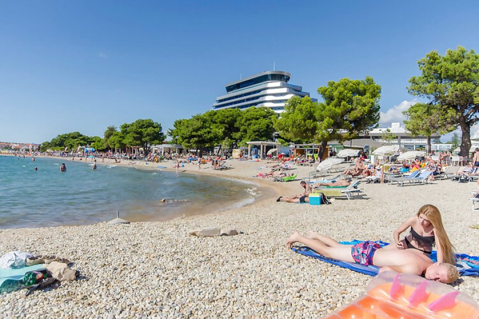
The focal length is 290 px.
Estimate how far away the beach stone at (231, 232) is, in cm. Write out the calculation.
Edges: (220, 232), (239, 232)
Real size ~ 38.4 cm
Apparent size = 239 - 220 = 19 px
Depth = focal length * real size / apparent size = 290 * 38.4 / 19 = 586.1 cm
